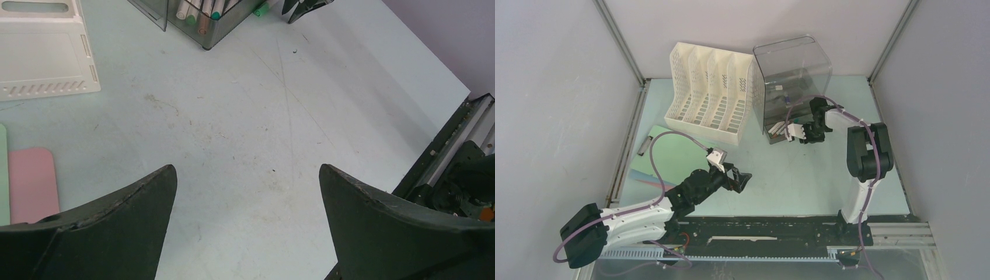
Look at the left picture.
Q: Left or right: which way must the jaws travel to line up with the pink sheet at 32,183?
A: The pink sheet at 32,183? left.
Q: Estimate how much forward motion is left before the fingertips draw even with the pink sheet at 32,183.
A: 2.3 cm from the fingertips.
